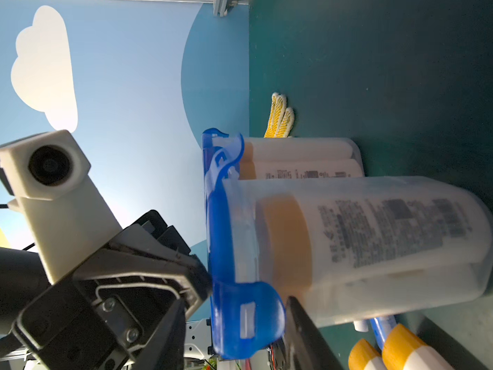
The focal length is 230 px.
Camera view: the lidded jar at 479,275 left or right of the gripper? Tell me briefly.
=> It's right for the lidded jar at 479,275.
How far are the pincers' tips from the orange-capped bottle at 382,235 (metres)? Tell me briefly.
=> Close to 0.080 m.
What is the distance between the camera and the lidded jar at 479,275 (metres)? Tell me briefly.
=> Its depth is about 0.120 m.
